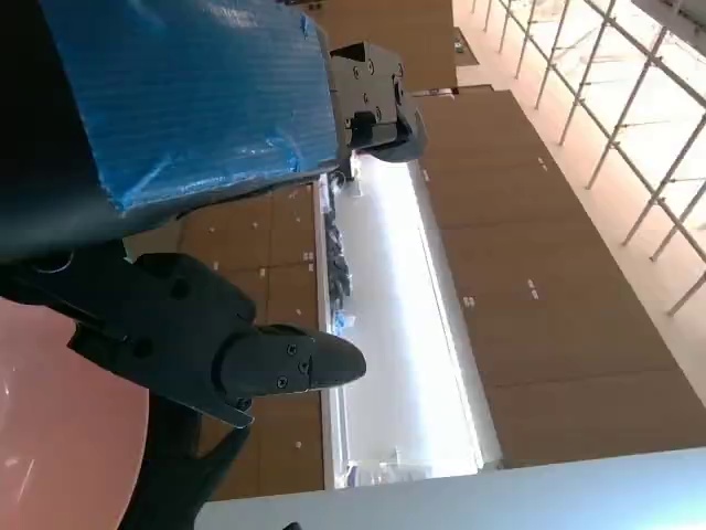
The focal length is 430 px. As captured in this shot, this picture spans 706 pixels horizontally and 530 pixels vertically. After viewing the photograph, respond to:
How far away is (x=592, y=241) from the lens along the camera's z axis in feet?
6.900

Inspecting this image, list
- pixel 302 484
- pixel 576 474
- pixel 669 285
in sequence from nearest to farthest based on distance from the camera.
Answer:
pixel 576 474 < pixel 302 484 < pixel 669 285

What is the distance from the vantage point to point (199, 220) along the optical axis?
258.8cm

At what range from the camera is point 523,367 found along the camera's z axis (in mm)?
1753

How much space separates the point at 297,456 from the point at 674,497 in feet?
4.013

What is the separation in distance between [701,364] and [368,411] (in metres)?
1.696

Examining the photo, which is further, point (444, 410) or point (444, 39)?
point (444, 39)

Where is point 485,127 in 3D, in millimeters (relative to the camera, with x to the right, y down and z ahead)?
(853, -890, 2738)

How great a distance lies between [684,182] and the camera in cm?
270.0

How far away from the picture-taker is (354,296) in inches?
98.93

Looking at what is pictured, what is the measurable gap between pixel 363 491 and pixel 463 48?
15.204ft

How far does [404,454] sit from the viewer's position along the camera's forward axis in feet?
6.385

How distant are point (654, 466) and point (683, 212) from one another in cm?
221.8

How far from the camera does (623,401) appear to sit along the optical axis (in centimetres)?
162.3

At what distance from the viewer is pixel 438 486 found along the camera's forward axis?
3.294 feet

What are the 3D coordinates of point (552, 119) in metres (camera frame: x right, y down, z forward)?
(1.670, -1.232, 3.579)

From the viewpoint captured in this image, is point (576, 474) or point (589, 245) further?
point (589, 245)

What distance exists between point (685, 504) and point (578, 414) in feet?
2.181

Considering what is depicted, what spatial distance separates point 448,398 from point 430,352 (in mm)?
253

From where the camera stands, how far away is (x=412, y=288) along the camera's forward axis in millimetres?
2503

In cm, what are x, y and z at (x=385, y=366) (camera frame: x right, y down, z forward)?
(17.4, 50.4, 222.2)

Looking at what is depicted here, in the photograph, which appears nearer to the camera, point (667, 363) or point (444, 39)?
point (667, 363)

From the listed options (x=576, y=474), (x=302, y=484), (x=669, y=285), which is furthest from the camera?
(x=669, y=285)
